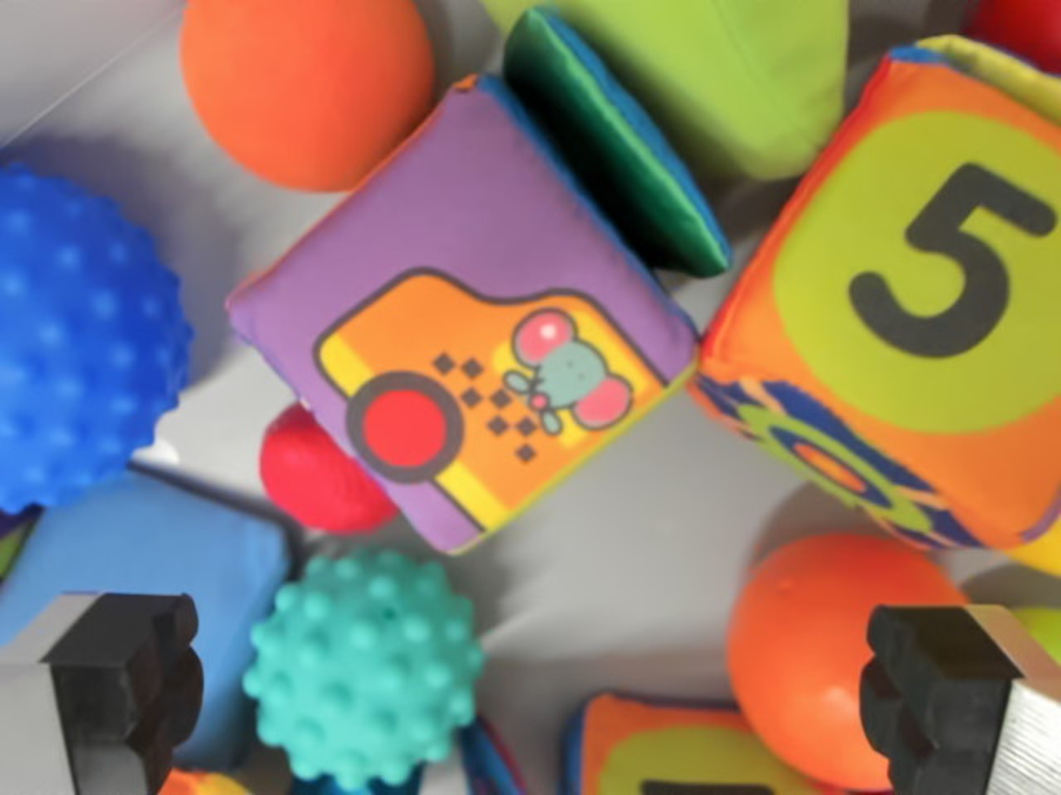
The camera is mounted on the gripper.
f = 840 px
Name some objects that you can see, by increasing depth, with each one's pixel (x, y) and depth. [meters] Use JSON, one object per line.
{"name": "orange number cube", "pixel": [894, 338], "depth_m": 0.163}
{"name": "purple fabric cube", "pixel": [466, 325], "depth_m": 0.174}
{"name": "orange ball", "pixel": [312, 95], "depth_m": 0.189}
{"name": "blue spiky ball", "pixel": [95, 333], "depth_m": 0.196}
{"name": "orange ball", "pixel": [798, 648], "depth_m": 0.227}
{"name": "teal spiky ball", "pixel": [367, 666], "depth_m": 0.227}
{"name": "red ball", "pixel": [302, 469], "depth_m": 0.232}
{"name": "blue fabric cube", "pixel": [136, 532], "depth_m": 0.256}

